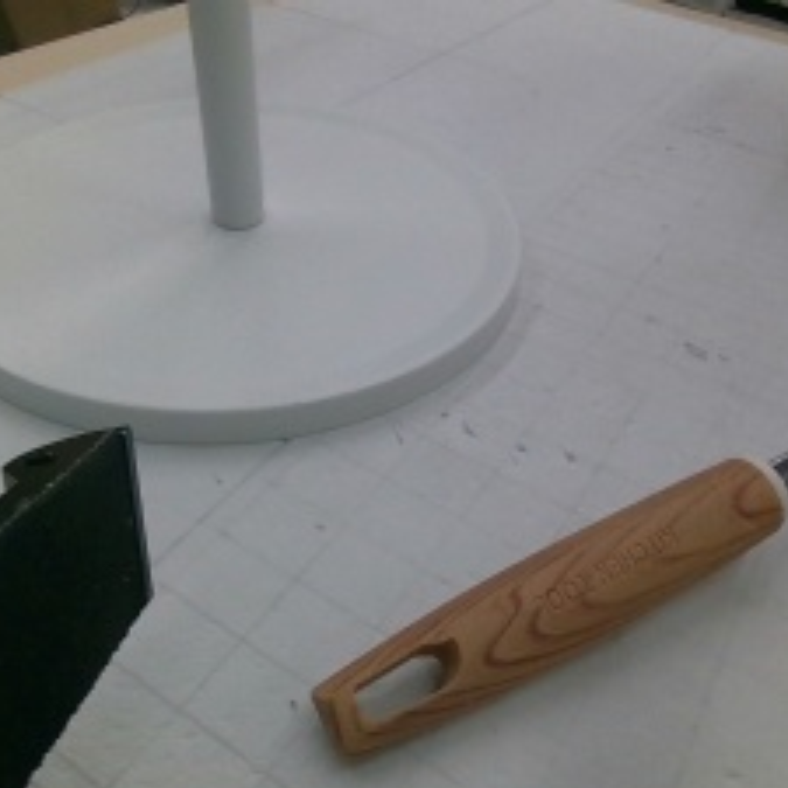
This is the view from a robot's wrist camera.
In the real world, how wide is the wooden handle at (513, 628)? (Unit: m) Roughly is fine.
0.02
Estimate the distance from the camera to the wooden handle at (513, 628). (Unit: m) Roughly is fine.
0.16
